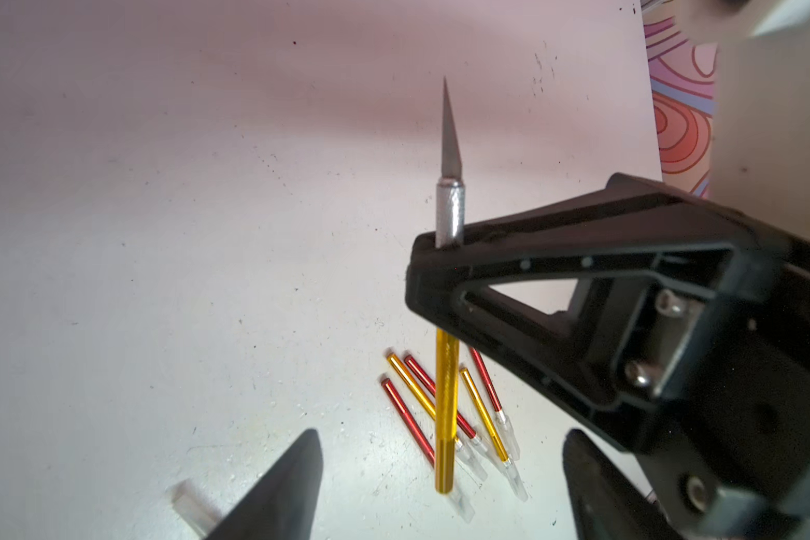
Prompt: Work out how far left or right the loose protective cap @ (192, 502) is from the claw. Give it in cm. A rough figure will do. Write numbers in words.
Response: Left by fourteen centimetres

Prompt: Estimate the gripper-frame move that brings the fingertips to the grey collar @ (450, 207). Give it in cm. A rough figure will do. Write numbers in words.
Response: Right by zero centimetres, then up by five centimetres, then forward by three centimetres

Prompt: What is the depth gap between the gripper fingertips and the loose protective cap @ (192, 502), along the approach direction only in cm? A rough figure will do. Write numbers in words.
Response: Five centimetres

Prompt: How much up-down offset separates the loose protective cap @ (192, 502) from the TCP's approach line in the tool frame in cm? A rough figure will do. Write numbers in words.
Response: Down by eleven centimetres

